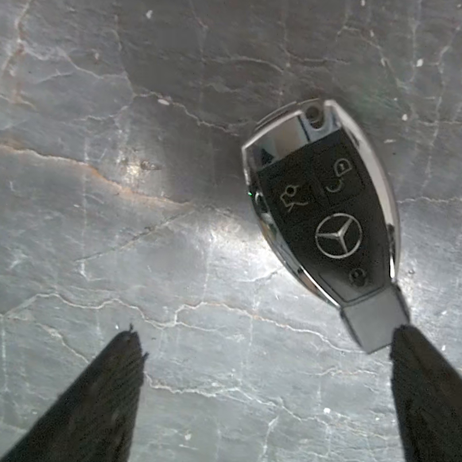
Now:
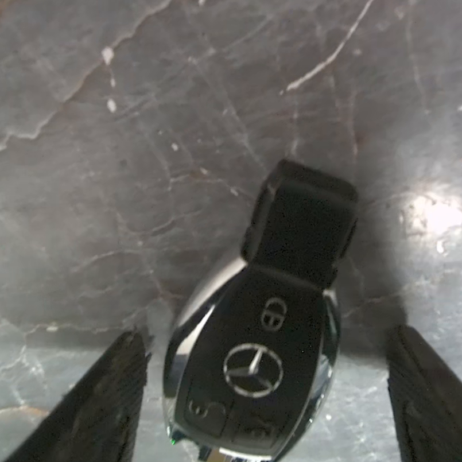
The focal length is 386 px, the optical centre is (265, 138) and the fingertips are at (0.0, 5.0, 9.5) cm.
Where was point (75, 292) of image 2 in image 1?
[206, 80]
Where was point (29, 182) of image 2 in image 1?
out of view
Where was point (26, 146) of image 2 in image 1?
out of view
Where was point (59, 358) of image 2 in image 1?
[150, 132]
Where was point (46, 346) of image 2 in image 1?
[146, 116]
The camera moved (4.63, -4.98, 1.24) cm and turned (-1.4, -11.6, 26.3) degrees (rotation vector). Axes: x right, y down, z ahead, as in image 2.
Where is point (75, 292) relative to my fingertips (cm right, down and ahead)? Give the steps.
Same point in image 1: (206, 80)
Lens distortion: small
Without the rotation = (206, 80) rotated by (1.4, 11.6, -26.3) degrees = (260, 86)
Parallax in y = 86 - 292 = -206 px
Pixels from centre = 86 - 138 = -52 px
Depth = (focal length * move down - pixels from centre * move ahead) / parallax = (386 * (-4.98) - (-52) * 1.24) / (-206) = (-1922.28 - (-64.48)) / (-206) = -1857.8 / (-206) = 9.0 cm
Right of the camera ≈ -4.5 cm
Down from the camera ≈ 3.4 cm
Offset = (right, down, depth) - fingertips = (-4.5, 3.4, 9.0) - (0.0, 5.0, 9.5) = (-4.5, -1.6, -0.5) cm
Would closing now pinch that exact spot? maybe
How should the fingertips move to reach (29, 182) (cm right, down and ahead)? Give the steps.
Same point in image 1: out of view, so can't triangulate
Depth by eye ≈ 8.7 cm
Right of the camera = (x - centre x) * depth / focal length = (29 - 265) * 8.7 / 386 = -5.3 cm
Down from the camera = (y - centre y) * depth / focal length = (182 - 138) * 8.7 / 386 = 1.0 cm
Offset = (right, down, depth) - fingertips = (-5.3, 1.0, 8.7) - (0.0, 5.0, 9.5) = (-5.3, -4.0, -0.8) cm
Would closing now pinch that exact spot? no
